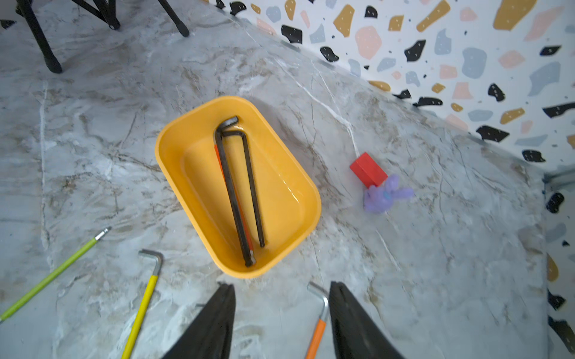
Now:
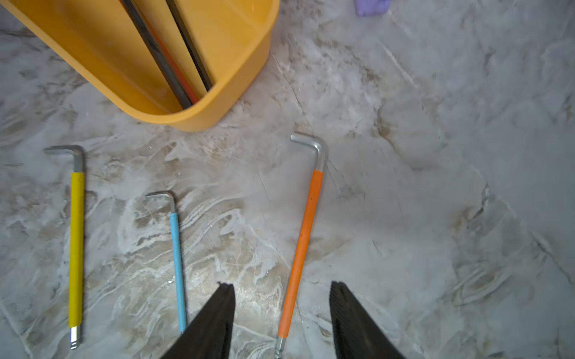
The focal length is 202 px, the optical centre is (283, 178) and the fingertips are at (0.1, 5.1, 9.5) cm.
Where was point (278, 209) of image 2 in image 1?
[287, 344]
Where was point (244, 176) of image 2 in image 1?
[268, 308]
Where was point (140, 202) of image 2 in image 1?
[189, 310]
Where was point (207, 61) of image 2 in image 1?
[263, 220]
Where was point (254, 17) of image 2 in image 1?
[302, 202]
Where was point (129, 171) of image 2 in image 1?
[188, 282]
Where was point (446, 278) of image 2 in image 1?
out of view
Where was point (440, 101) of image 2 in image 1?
[415, 285]
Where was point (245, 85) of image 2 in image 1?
[288, 248]
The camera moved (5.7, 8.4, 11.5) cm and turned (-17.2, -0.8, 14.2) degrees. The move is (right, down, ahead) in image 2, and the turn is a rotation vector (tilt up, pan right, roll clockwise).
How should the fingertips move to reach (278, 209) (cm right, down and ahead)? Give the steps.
Match in image 1: (287, 344)
Lens distortion: small, but non-square pixels can throw off triangulation
Estimated depth ≈ 21.5 cm
Right of the camera ≈ -0.5 cm
Down from the camera ≈ 3.1 cm
From the fingertips = (right, down, depth) - fingertips = (-0.5, 3.1, 21.5) - (0.1, 5.1, 9.5) = (-0.6, -2.0, 12.0) cm
Would the fingertips close on that exact spot? no
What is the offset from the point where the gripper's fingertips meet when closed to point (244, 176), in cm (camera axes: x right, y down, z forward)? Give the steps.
Match in image 1: (268, 308)
Lens distortion: small, but non-square pixels can throw off triangulation
Estimated depth ≈ 21.6 cm
Right of the camera = (x - centre x) * depth / focal length = (244 - 283) * 21.6 / 202 = -4.2 cm
Down from the camera = (y - centre y) * depth / focal length = (176 - 178) * 21.6 / 202 = -0.2 cm
From the fingertips = (right, down, depth) - fingertips = (-4.2, -0.2, 21.6) - (0.1, 5.1, 9.5) = (-4.3, -5.3, 12.1) cm
Would the fingertips close on that exact spot? no
